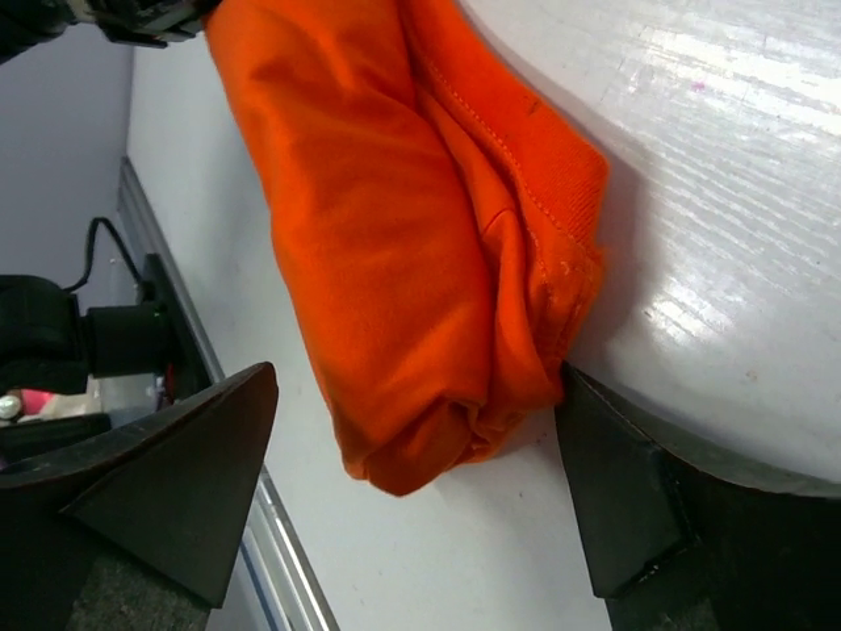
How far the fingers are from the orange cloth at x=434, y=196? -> The orange cloth at x=434, y=196 is 5.5 cm away.
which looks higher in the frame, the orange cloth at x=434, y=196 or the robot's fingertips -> In the frame, the orange cloth at x=434, y=196 appears higher than the robot's fingertips.
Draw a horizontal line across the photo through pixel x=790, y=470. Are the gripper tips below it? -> No.
